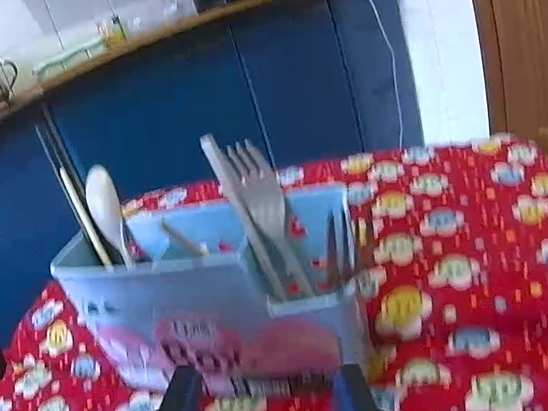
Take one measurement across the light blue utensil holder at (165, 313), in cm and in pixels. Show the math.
Real size: about 12.6 cm
Opposite edges: (194, 205), (224, 395)
Size in pixels = sqrt((224 - 194)^2 + (395 - 205)^2) = 192 px
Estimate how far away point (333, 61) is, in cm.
117.1
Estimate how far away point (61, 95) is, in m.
0.707
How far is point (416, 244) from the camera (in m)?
0.349
